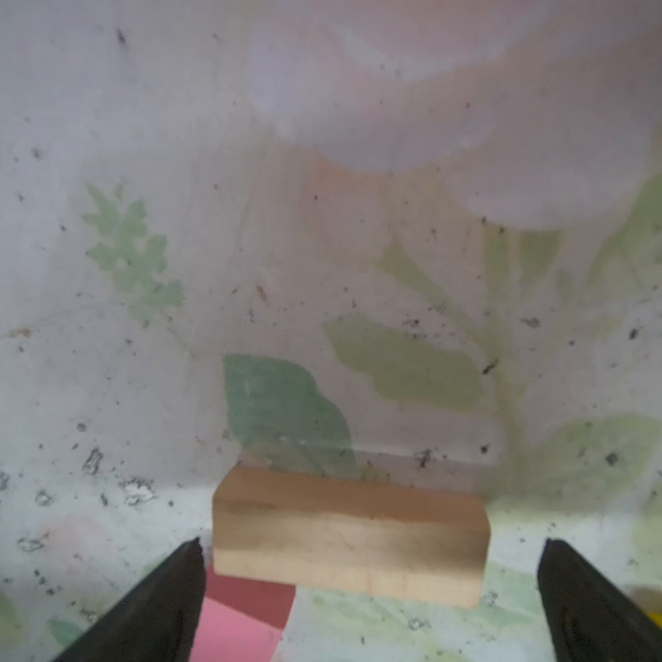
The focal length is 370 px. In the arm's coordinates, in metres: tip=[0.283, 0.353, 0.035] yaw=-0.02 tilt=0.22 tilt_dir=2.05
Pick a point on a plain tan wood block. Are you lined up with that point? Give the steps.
Plain tan wood block: pixel (391, 541)
Where the gripper would land: (371, 542)
Gap right in the picture: about 0.006 m
Gap up in the picture: about 0.000 m
Picture right, in the arm's axes = (cos(yaw), sin(yaw)) = (cos(-0.02), sin(-0.02)) = (1.000, -0.020)
Picture up, in the arm's axes = (-sin(yaw), cos(yaw)) = (0.020, 1.000)
Move = gap right * picture right + gap up * picture up = 0.006 * (1.000, -0.020) + 0.000 * (0.020, 1.000) = (0.006, 0.000) m
Target = tip + move = (0.283, 0.353) + (0.006, 0.000) = (0.289, 0.353) m
Distance to move = sqrt(0.006^2 + 0.000^2) = 0.006 m
Lined up (within 0.02 m)? 0.006 < 0.02, so yes
